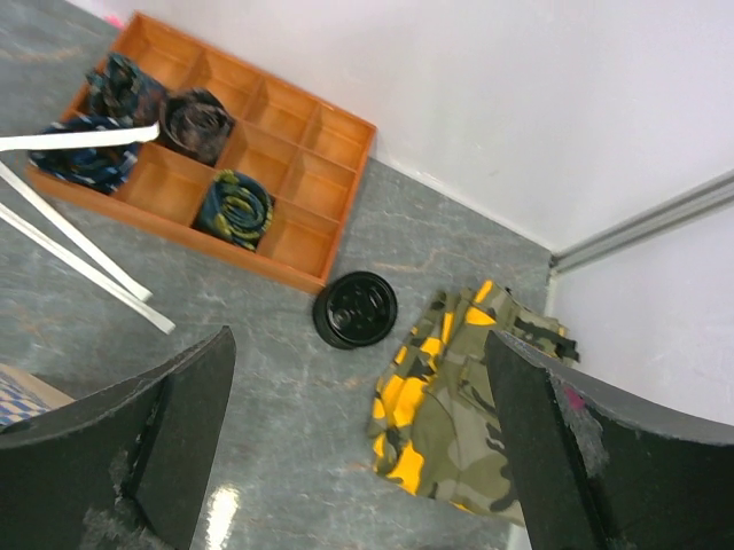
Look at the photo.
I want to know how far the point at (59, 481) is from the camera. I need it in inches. 2.5 in.
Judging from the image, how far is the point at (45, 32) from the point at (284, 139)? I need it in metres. 0.333 m.
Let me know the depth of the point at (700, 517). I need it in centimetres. 5.8 cm.
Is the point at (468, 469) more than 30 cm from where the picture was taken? Yes.
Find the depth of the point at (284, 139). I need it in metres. 0.594 m.
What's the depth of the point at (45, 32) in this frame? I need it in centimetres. 57.2 cm.
